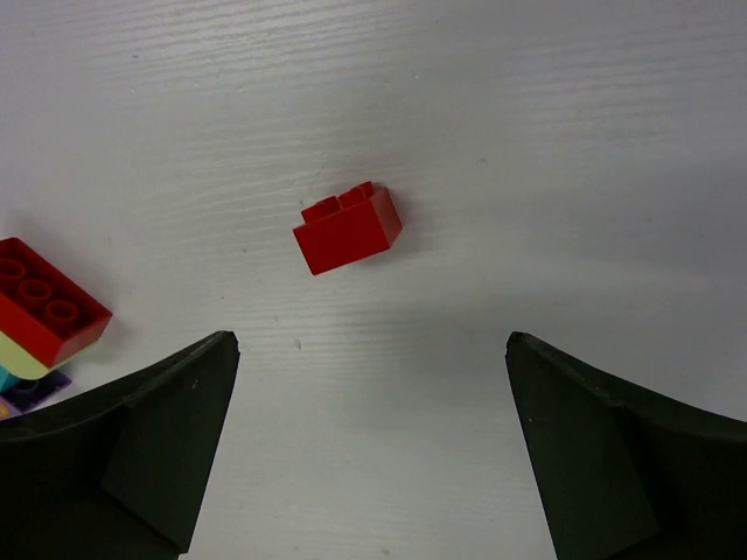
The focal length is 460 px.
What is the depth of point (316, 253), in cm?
16.7
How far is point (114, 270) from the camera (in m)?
0.225
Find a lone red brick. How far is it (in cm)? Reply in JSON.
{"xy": [348, 228], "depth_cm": 16.1}
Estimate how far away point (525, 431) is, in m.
0.130
